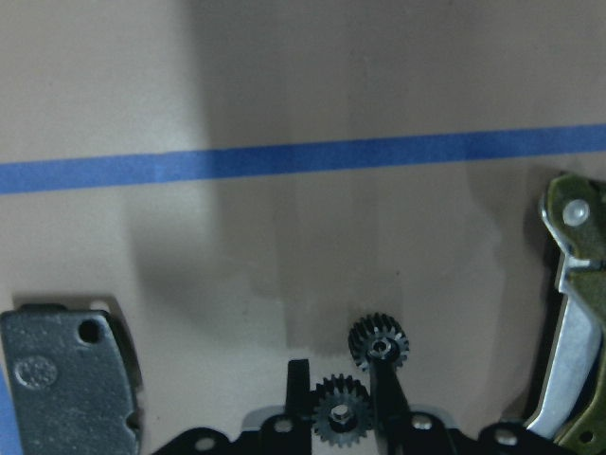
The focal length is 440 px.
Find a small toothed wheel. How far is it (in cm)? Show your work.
Pixel: (377, 336)
Opposite edges: (349, 344), (406, 337)
Span in the image = √((406 - 349)² + (344 - 337)²) = 57 px
Actual span ≈ 2.1 cm
Depth = focal length · actual span / span in the image = 440 · 2.1 / 57 = 16.2 cm
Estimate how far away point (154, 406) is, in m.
0.17
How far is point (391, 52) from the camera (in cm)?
14.3
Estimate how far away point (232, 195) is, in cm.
15.1
